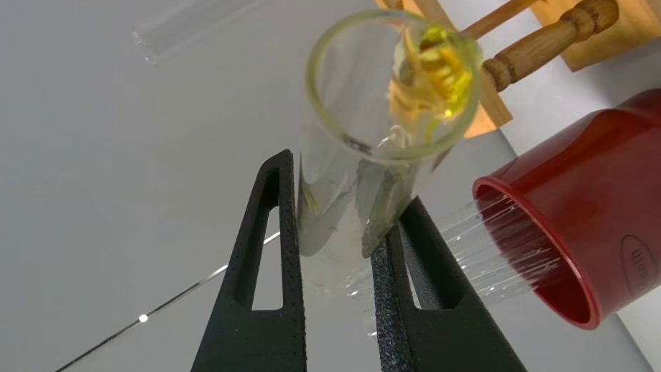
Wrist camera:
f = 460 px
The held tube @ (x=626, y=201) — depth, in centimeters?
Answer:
19.2
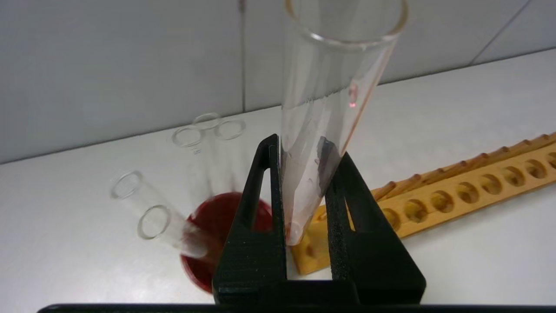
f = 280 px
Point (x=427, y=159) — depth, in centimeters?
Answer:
37.8
